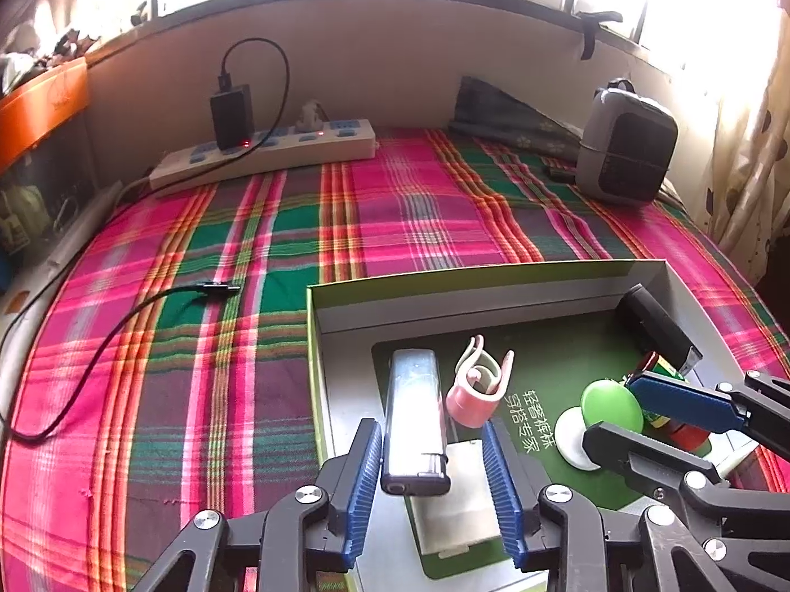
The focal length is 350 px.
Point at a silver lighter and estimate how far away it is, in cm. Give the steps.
Location: (416, 417)
Edges: (386, 422), (444, 422)
Apparent span = 444 - 386 = 58 px
Actual span ≈ 2.0 cm
Depth = focal length * actual span / apparent span = 350 * 2.0 / 58 = 12.1 cm
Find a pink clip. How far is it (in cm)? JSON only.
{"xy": [472, 406], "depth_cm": 13.6}
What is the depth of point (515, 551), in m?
0.069
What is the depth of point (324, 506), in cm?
7.4
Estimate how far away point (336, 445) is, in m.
0.144
